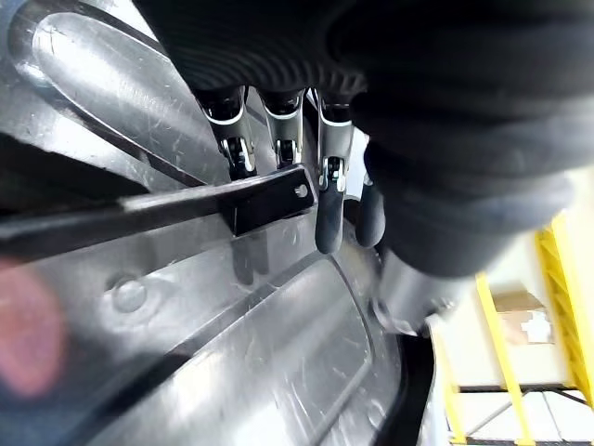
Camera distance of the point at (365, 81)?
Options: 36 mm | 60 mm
60 mm
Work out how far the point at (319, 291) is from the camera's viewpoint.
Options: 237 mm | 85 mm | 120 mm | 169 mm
237 mm
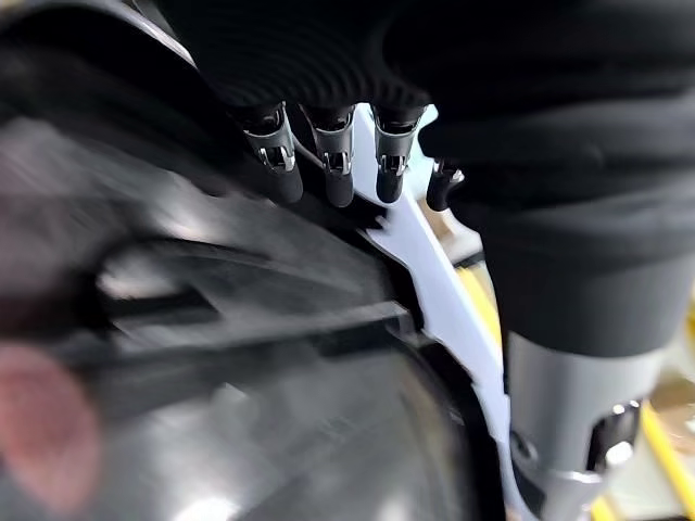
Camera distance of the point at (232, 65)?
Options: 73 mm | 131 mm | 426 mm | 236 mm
73 mm
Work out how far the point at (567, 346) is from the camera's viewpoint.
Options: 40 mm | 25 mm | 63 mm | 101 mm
63 mm
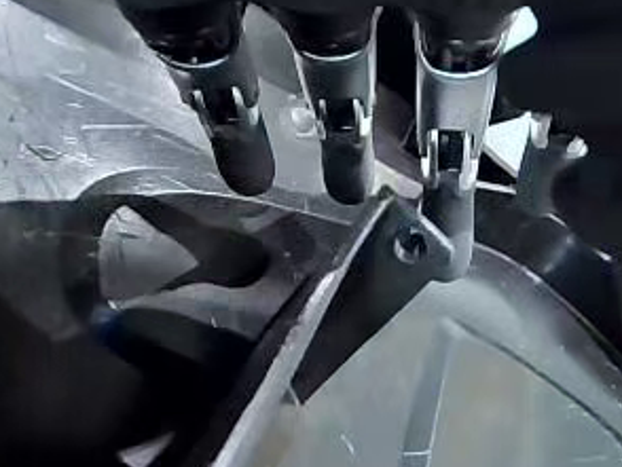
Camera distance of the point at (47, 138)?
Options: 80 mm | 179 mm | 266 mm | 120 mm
179 mm
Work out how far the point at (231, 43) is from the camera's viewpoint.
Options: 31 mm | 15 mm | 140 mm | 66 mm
140 mm
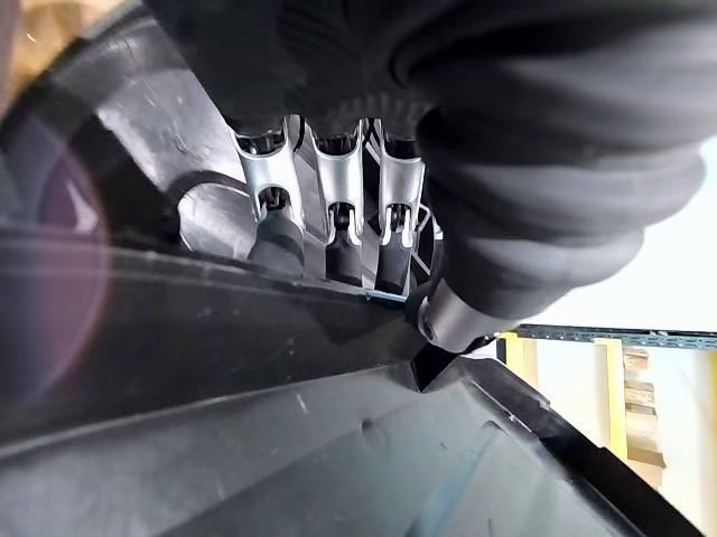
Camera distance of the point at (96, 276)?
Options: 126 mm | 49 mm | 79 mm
79 mm
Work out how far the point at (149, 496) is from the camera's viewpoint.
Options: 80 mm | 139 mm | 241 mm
80 mm
